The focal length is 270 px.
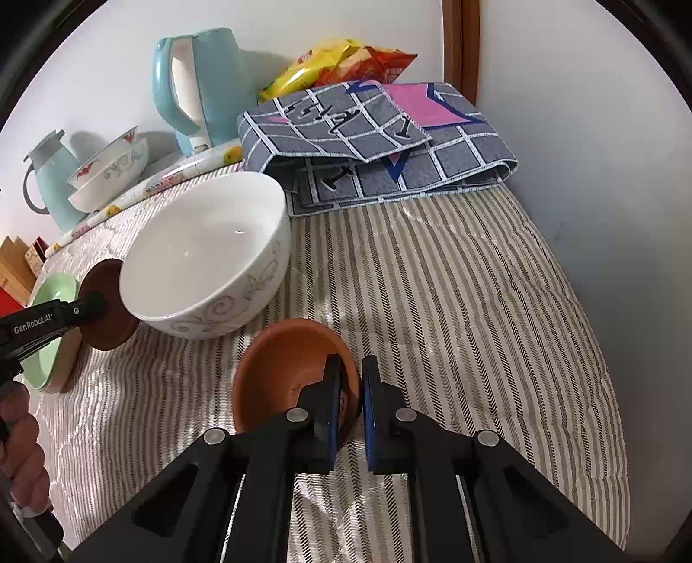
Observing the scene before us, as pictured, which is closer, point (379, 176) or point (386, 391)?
point (386, 391)

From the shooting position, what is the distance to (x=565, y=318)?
14.6 centimetres

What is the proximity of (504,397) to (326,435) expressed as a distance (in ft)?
0.36

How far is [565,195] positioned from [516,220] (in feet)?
0.51

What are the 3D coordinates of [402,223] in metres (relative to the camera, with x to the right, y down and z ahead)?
(0.041, -0.057, 0.203)

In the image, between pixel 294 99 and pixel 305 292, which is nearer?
pixel 305 292

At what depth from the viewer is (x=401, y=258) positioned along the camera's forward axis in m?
0.18

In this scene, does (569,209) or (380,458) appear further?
(569,209)

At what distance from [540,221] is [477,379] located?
325mm

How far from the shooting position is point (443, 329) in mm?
153

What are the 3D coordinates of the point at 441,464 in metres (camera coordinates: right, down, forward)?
(0.023, 0.043, 0.055)

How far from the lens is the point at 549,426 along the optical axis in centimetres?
11.1

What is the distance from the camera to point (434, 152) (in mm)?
218

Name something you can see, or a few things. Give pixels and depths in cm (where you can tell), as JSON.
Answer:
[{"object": "green square plate", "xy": [42, 365]}, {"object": "orange-brown small dish", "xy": [286, 368], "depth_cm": 12.3}, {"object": "folded checked cloth", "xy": [381, 143], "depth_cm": 21.7}]

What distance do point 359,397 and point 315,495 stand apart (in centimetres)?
6.7

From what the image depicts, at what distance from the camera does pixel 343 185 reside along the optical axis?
0.718 ft

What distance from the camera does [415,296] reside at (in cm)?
16.6

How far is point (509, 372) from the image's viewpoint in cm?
13.2
